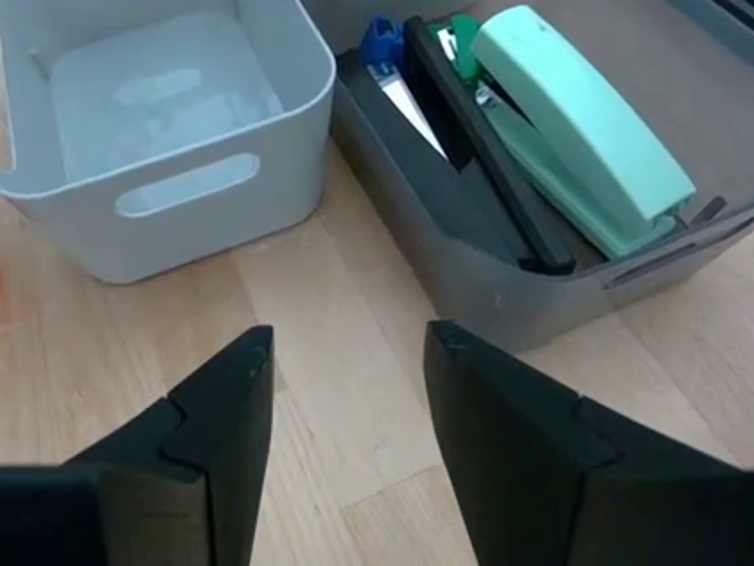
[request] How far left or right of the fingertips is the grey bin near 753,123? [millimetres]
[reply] 175 mm right
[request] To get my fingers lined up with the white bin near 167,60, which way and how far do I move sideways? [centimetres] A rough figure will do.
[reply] 9 cm left
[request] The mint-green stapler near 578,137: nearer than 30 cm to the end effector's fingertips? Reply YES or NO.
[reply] YES
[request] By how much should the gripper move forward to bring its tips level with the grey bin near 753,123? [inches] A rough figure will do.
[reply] about 5 in
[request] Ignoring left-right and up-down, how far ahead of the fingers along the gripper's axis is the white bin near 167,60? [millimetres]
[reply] about 274 mm
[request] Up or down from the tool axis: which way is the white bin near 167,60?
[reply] up
